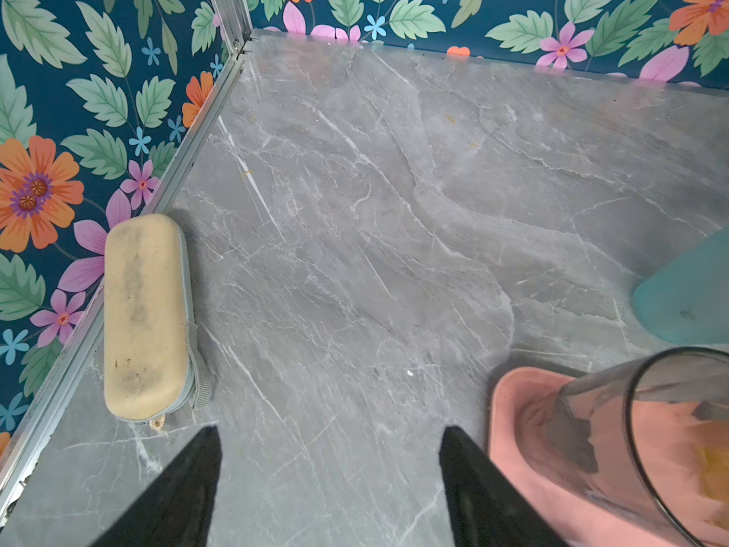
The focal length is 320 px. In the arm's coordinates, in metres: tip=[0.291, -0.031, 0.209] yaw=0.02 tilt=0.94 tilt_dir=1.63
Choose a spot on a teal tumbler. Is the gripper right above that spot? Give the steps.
Teal tumbler: at (712, 277)
Going straight down, the gripper lands at: (341, 442)
Offset right in the picture ≈ 0.266 m
Offset up in the picture ≈ 0.096 m
Picture right, in the arm's axes = (cos(yaw), sin(yaw)) = (cos(0.02), sin(0.02)) = (1.000, 0.020)
Picture up, in the arm's axes = (-sin(yaw), cos(yaw)) = (-0.020, 1.000)
Move = offset right × picture right + offset up × picture up = 0.266 × (1.000, 0.020) + 0.096 × (-0.020, 1.000) = (0.264, 0.101) m
Target = tip + move = (0.291, -0.031) + (0.264, 0.101) = (0.555, 0.070) m
Length of the move = √(0.264² + 0.101²) = 0.283 m
Lined up (within 0.02 m)? 0.283 ≥ 0.02, so no
